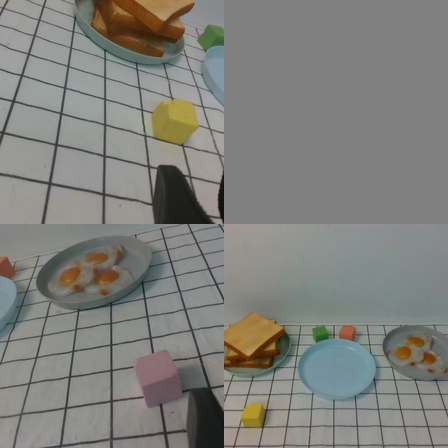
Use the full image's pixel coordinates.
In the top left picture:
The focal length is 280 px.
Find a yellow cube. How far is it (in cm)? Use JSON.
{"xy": [174, 121], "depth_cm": 29.0}
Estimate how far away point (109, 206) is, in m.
0.248
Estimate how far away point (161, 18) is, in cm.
34.8
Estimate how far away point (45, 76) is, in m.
0.321
